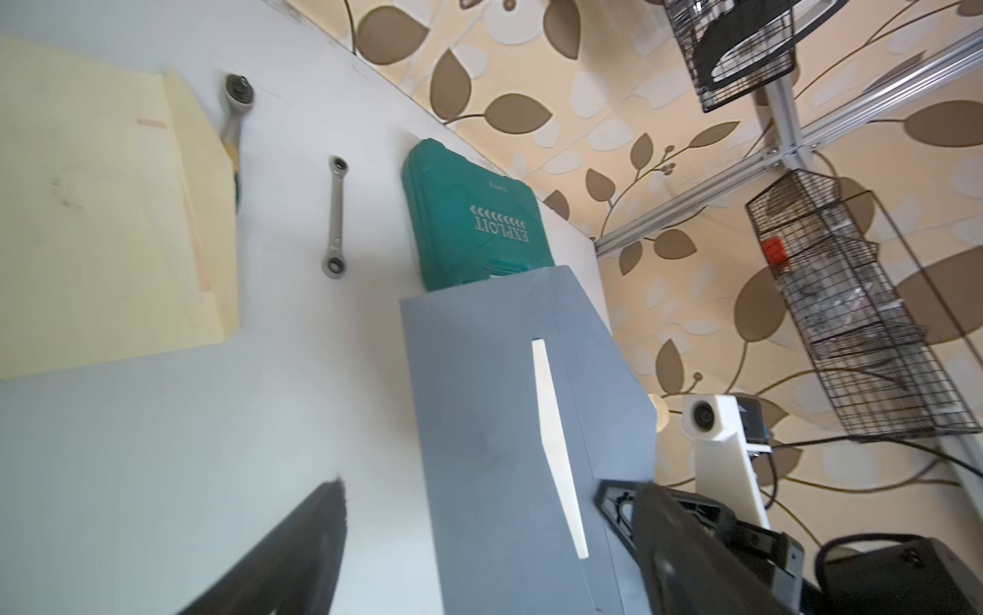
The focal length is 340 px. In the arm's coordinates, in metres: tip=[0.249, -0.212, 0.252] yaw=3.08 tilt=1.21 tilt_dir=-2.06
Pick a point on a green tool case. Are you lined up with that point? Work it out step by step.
Green tool case: at (479, 233)
Going straight down, the gripper lands at: (233, 519)
Gap right in the picture ≈ 0.158 m
Gap up in the picture ≈ 0.301 m
Picture right, in the arm's axes = (cos(yaw), sin(yaw)) = (cos(3.08), sin(3.08)) = (-0.998, 0.062)
Picture up, in the arm's axes = (-sin(yaw), cos(yaw)) = (-0.062, -0.998)
Move = gap right × picture right + gap up × picture up = 0.158 × (-0.998, 0.062) + 0.301 × (-0.062, -0.998) = (-0.176, -0.291) m
New position = tip + move = (0.249, -0.212) + (-0.176, -0.291) = (0.073, -0.503) m
Length of the move = √((-0.176)² + (-0.291)²) = 0.340 m
Lined up (within 0.02 m)? 0.340 ≥ 0.02, so no
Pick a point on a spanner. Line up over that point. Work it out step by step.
Spanner: at (333, 265)
Going straight down, the gripper lands at: (233, 519)
Gap right in the picture ≈ 0.015 m
Gap up in the picture ≈ 0.206 m
Picture right, in the arm's axes = (cos(yaw), sin(yaw)) = (cos(3.08), sin(3.08)) = (-0.998, 0.062)
Picture up, in the arm's axes = (-sin(yaw), cos(yaw)) = (-0.062, -0.998)
Move = gap right × picture right + gap up × picture up = 0.015 × (-0.998, 0.062) + 0.206 × (-0.062, -0.998) = (-0.028, -0.205) m
New position = tip + move = (0.249, -0.212) + (-0.028, -0.205) = (0.221, -0.417) m
Length of the move = √((-0.028)² + (-0.205)²) = 0.207 m
Lined up before the move (within 0.02 m)? 0.207 ≥ 0.02, so no
